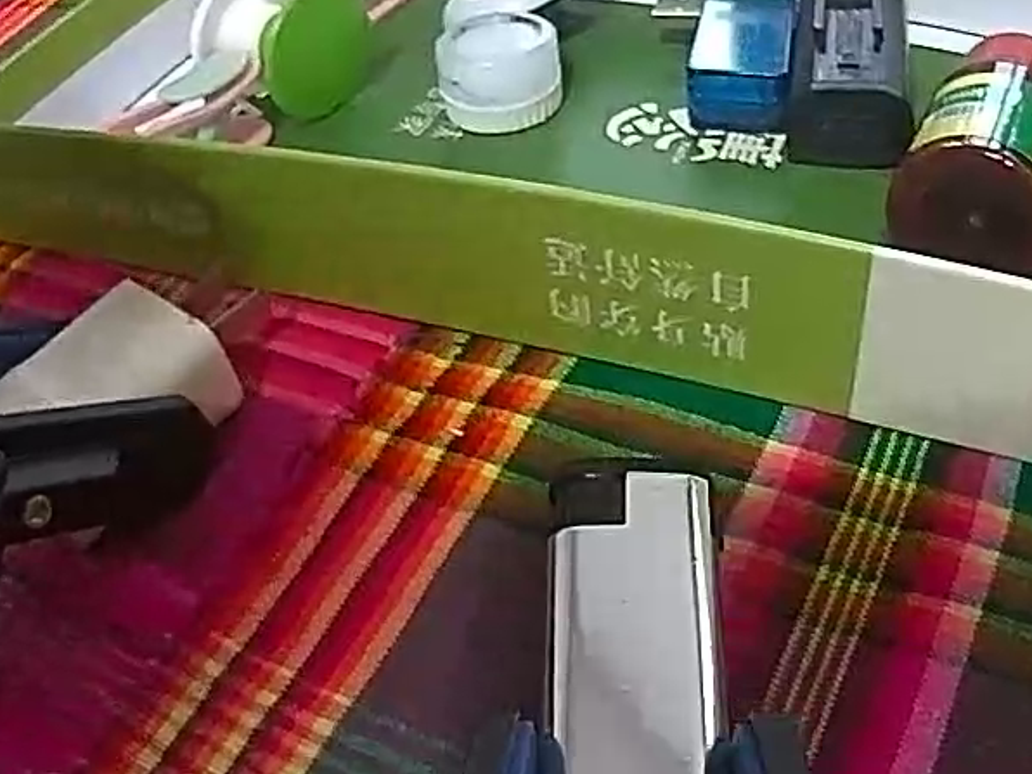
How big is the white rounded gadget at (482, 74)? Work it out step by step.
True span ≈ 2.7 cm
Endpoints: (439, 77), (562, 69)
Span in pixels = √((562 − 439)² + (77 − 69)²) = 123 px
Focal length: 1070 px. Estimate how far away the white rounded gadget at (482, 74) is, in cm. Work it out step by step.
Depth = focal length × true span / span in pixels = 1070 × 2.7 / 123 = 23.5 cm
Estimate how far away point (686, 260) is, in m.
0.15
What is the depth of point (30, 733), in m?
0.14
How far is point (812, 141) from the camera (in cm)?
20.6
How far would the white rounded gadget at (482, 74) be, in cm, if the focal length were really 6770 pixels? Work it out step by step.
Depth = focal length × true span / span in pixels = 6770 × 2.7 / 123 = 148.6 cm
